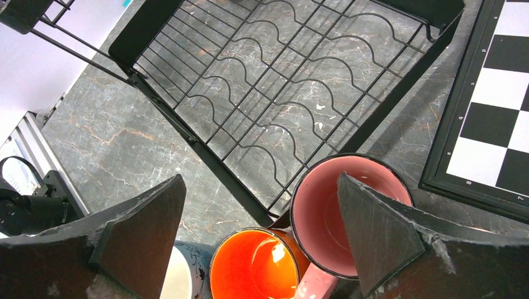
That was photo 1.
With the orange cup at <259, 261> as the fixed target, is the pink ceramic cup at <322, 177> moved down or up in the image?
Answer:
down
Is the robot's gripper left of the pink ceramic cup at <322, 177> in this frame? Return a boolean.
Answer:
true
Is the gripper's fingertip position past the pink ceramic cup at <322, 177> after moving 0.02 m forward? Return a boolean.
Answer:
false
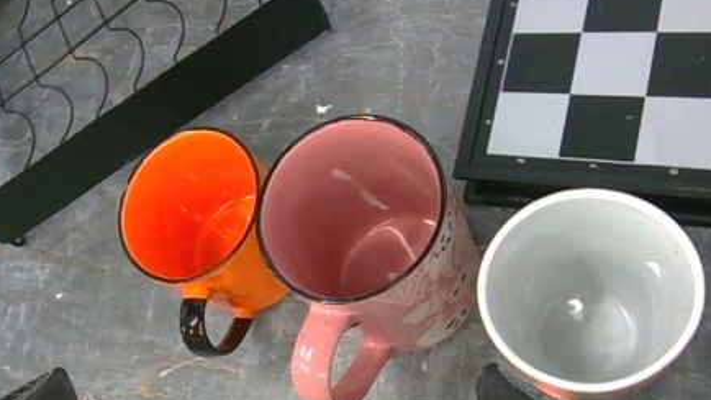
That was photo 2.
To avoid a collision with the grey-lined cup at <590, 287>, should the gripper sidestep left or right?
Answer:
left
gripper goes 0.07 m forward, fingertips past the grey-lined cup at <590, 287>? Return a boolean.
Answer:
false
